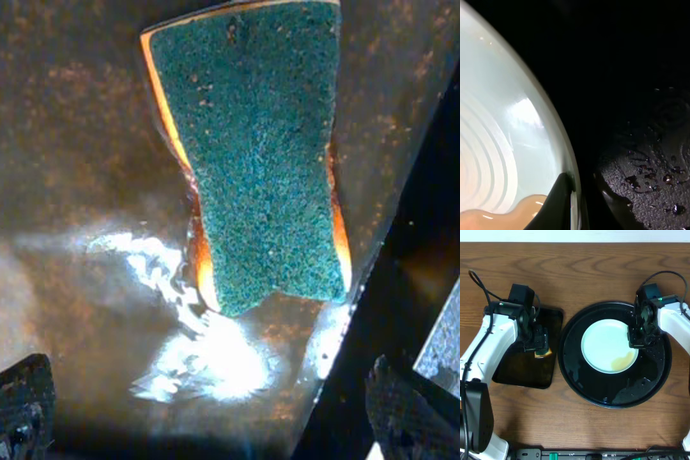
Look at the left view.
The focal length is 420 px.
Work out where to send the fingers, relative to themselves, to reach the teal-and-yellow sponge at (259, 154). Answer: 1.5 cm right, then 4.0 cm up, then 4.3 cm forward.
